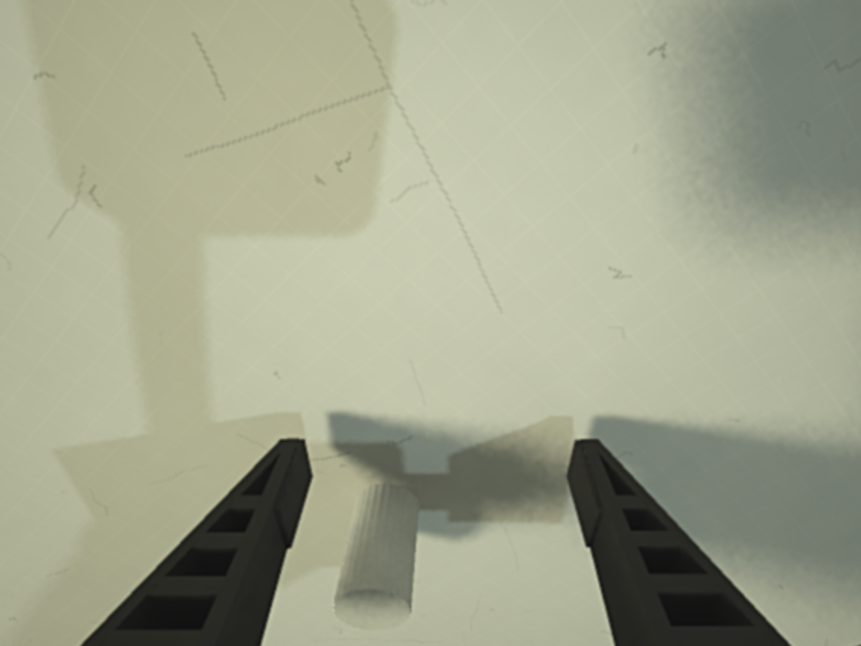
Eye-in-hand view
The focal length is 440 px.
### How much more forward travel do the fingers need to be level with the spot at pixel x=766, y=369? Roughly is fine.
1 centimeter

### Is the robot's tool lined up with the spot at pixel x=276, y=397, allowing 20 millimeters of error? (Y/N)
N

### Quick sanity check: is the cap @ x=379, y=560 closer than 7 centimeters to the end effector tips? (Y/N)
Y

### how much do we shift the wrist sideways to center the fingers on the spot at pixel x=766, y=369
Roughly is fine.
Right 8 centimeters

